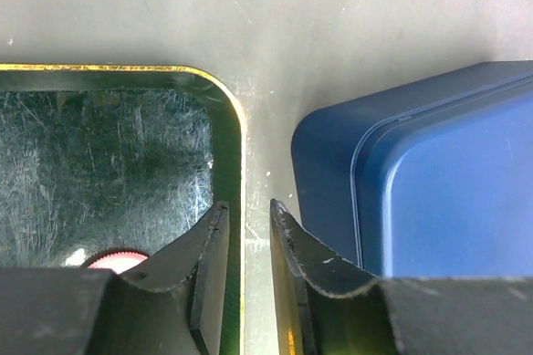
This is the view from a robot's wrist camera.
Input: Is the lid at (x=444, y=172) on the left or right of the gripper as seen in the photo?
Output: Right.
